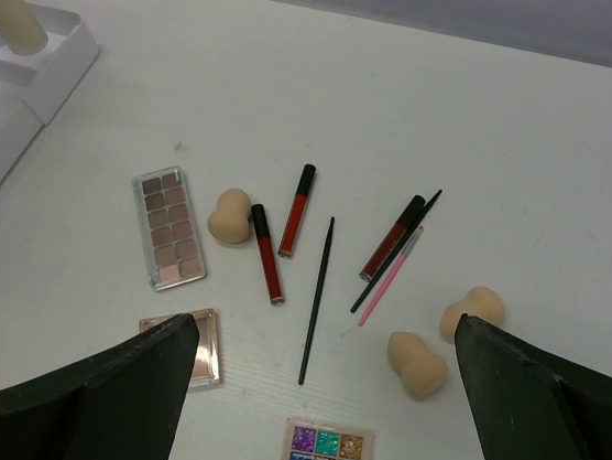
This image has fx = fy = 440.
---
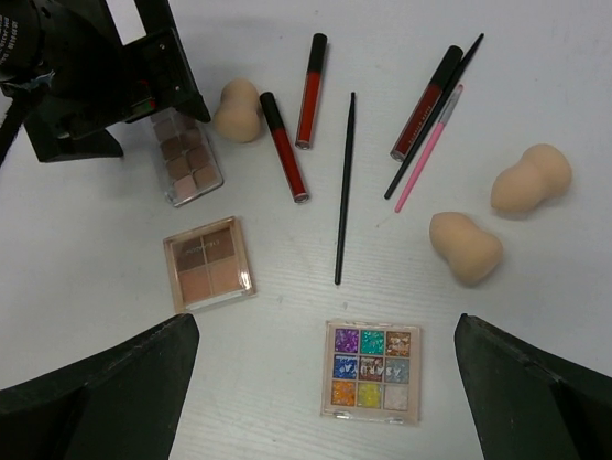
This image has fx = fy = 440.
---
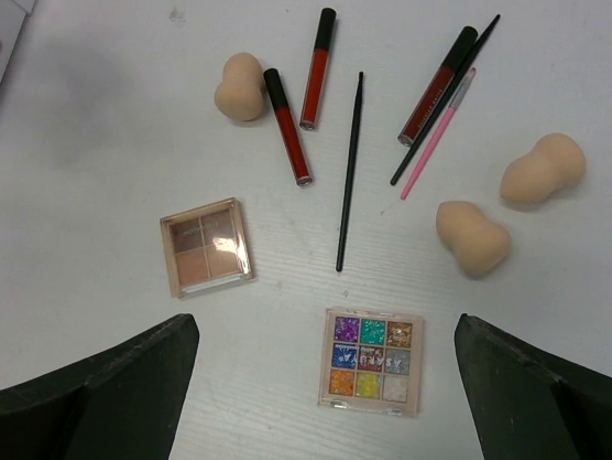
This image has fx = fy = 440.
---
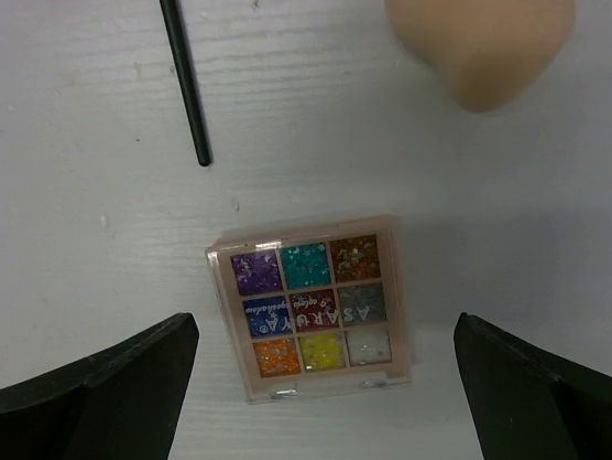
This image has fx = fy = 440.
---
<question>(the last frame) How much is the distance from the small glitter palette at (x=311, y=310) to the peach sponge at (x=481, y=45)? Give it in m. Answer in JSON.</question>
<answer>{"answer_m": 0.107}</answer>
